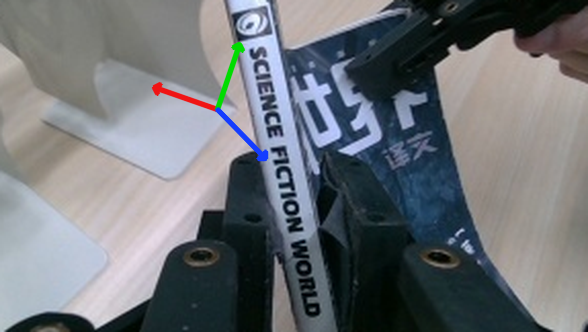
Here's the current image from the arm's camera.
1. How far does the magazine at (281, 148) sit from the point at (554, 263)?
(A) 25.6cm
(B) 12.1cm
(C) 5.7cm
(A)
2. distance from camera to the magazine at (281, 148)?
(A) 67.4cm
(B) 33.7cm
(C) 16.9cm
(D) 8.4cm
(D)
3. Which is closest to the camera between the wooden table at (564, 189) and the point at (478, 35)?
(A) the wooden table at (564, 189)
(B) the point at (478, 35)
(B)
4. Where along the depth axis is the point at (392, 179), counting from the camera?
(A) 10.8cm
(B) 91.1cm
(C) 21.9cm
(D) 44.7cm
(C)
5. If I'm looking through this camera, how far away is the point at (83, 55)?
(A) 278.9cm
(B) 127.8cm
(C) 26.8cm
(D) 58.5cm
(C)
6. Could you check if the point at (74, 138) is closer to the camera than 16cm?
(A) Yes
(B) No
(B)
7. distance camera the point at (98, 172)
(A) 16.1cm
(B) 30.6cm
(B)
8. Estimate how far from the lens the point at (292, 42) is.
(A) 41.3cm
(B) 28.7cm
(A)
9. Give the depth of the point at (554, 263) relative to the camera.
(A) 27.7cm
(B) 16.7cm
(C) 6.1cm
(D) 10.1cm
(A)
